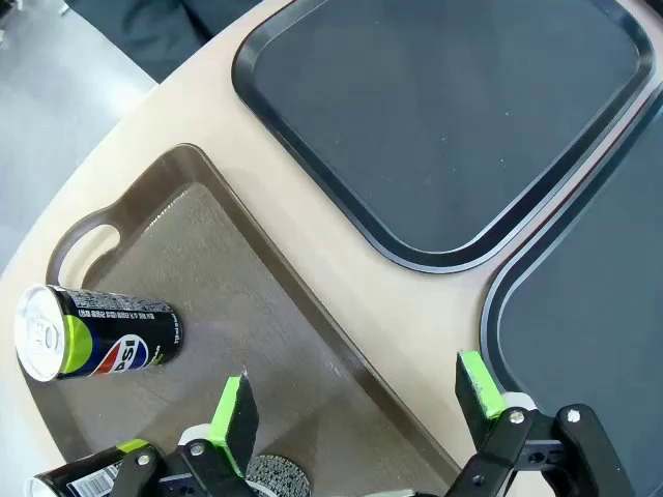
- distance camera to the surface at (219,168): 27.4 cm
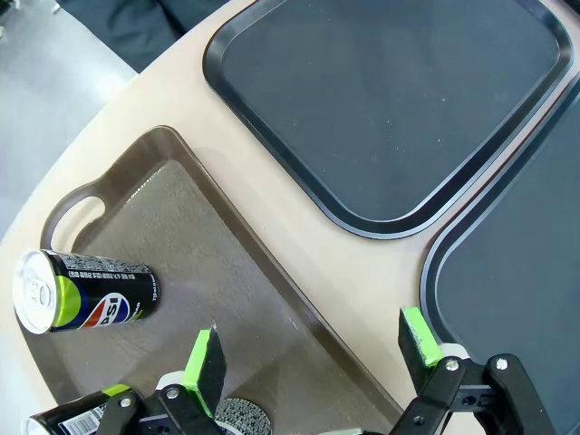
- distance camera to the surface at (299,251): 24.6 cm
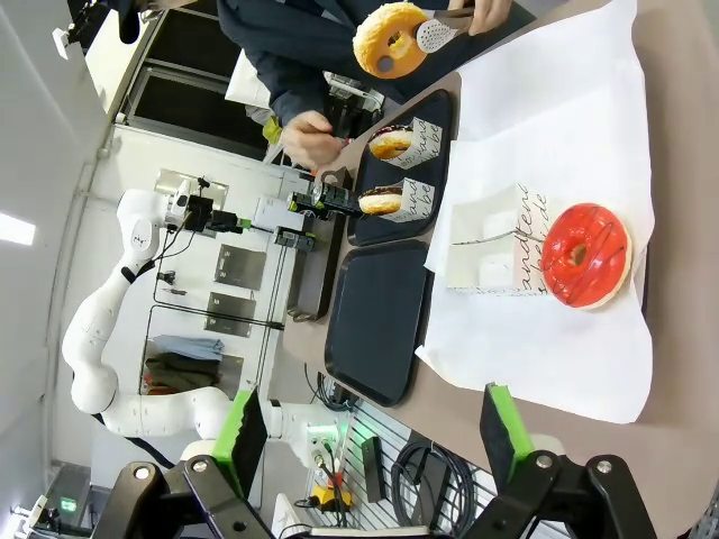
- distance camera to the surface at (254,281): 393.2 cm
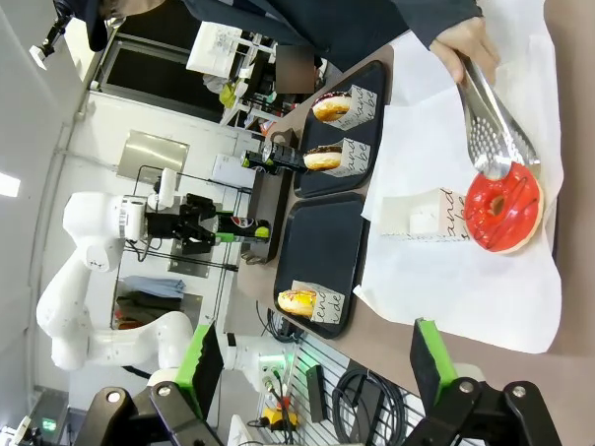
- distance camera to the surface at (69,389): 327.5 cm
